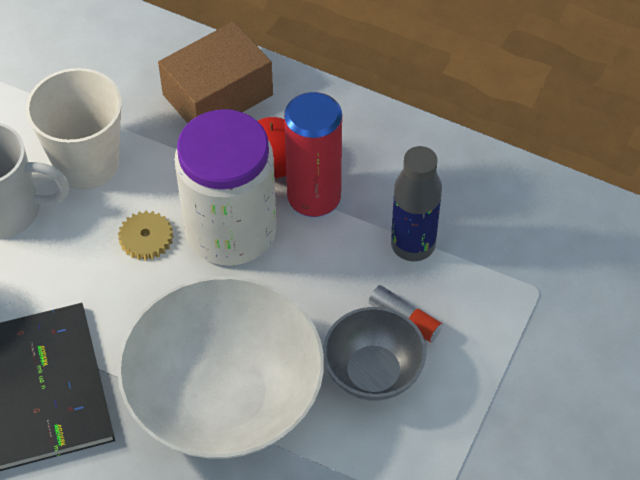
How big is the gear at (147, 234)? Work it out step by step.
Actual size ≈ 5.1 cm
Edge pixels: (119, 239), (172, 231)
Apparent size = √((172 - 119)² + (239 - 231)²) = 54 px
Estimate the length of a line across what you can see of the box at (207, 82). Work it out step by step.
Actual size ≈ 11.0 cm
Edge pixels: (169, 102), (263, 53)
Apparent size = √((263 - 169)² + (102 - 53)²) = 106 px
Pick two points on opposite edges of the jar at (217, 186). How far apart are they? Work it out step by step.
Actual size ≈ 8.6 cm
Edge pixels: (179, 189), (274, 184)
Apparent size = √((274 - 179)² + (189 - 184)²) = 95 px
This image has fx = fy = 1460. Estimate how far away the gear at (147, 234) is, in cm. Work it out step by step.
Distance = focal length · actual size / apparent size = 1460 · 5.1 / 54 = 137.9 cm
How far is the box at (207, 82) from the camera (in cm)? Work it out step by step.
Distance = focal length · actual size / apparent size = 1460 · 11.0 / 106 = 151.5 cm
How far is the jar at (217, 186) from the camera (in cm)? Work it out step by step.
Distance = focal length · actual size / apparent size = 1460 · 8.6 / 95 = 132.2 cm
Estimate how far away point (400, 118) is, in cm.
149.7
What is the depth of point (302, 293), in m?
1.38
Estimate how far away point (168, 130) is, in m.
1.49
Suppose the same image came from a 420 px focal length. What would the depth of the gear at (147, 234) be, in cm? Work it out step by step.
Distance = focal length · actual size / apparent size = 420 · 5.1 / 54 = 39.7 cm
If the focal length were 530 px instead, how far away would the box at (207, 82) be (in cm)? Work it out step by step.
Distance = focal length · actual size / apparent size = 530 · 11.0 / 106 = 55.0 cm
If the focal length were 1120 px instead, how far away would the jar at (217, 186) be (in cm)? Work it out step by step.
Distance = focal length · actual size / apparent size = 1120 · 8.6 / 95 = 101.4 cm
